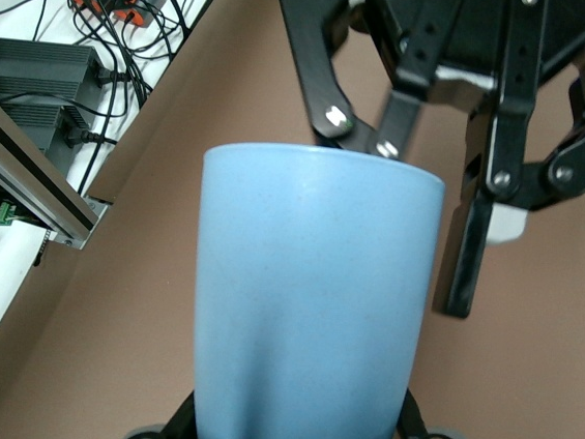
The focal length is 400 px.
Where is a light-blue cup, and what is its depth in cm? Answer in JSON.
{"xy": [317, 237], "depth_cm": 9.5}
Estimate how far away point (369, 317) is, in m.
0.10
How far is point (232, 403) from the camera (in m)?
0.11
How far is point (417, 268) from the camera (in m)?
0.11
